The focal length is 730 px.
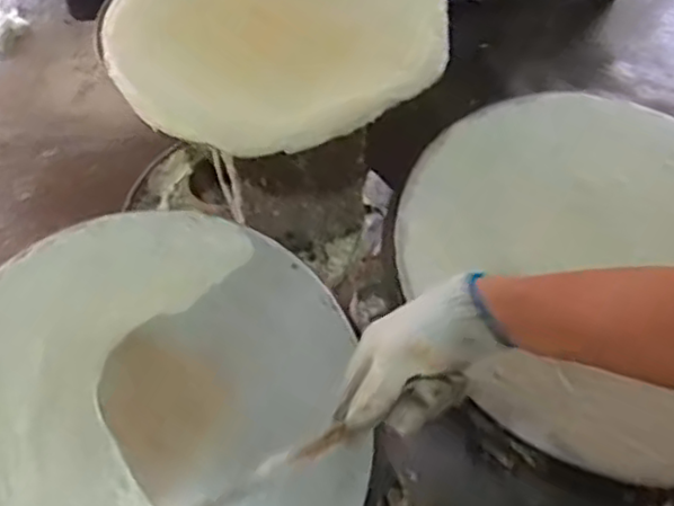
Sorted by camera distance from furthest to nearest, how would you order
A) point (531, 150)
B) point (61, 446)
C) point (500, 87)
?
point (500, 87) > point (531, 150) > point (61, 446)

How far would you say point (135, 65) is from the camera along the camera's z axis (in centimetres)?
75.9

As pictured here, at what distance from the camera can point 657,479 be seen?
626mm

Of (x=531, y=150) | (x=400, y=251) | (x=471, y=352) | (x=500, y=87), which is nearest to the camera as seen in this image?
(x=471, y=352)

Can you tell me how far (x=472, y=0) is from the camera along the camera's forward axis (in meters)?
1.827

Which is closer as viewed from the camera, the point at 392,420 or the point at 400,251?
the point at 392,420

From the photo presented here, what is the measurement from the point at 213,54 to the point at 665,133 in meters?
0.499

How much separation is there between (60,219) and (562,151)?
1.393 meters

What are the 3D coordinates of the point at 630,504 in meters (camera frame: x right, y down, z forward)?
(0.234, 0.197, 0.644)

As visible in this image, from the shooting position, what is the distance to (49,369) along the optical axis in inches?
25.36

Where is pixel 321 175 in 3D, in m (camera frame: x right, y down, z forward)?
(-0.023, -0.113, 1.020)

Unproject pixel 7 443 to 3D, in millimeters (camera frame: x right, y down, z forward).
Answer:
(-274, 154, 614)

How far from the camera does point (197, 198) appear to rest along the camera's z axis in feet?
3.999

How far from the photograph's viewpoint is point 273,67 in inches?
31.49

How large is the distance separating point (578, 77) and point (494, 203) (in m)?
1.439

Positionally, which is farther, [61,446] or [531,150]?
[531,150]

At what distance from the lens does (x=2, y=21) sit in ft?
6.532

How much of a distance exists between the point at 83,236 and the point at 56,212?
118.7 centimetres

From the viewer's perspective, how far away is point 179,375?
0.647 metres

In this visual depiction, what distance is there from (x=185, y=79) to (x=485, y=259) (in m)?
0.363

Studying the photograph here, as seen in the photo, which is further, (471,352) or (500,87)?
(500,87)

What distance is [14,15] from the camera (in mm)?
2009

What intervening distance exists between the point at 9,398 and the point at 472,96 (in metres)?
1.516
